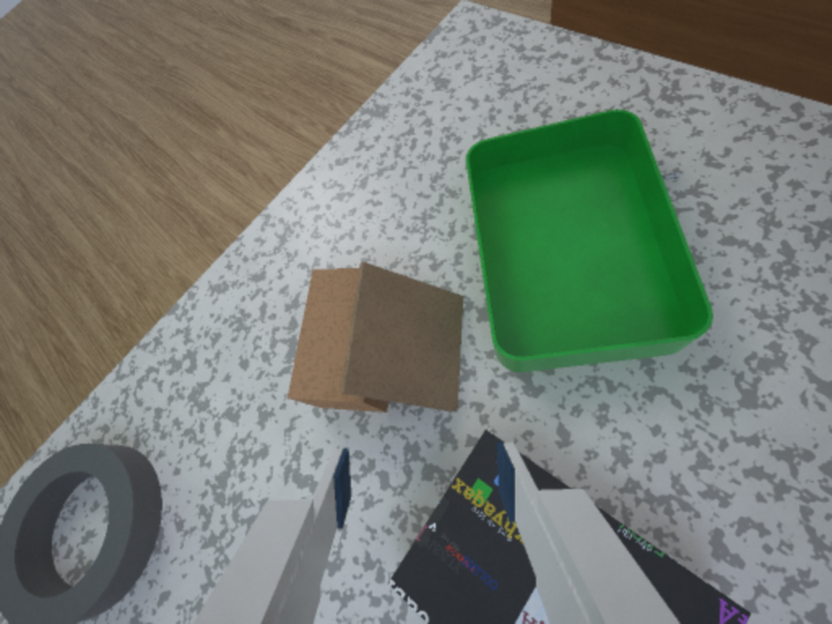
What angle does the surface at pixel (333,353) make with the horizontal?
0 degrees
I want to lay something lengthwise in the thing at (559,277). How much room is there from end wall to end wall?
16.5 cm
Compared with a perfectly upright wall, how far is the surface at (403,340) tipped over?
45 degrees
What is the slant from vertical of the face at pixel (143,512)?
0 degrees
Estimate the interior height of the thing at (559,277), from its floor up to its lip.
3.0 cm
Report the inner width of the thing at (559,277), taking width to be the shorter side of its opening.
11.5 cm
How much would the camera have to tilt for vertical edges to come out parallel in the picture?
65 degrees
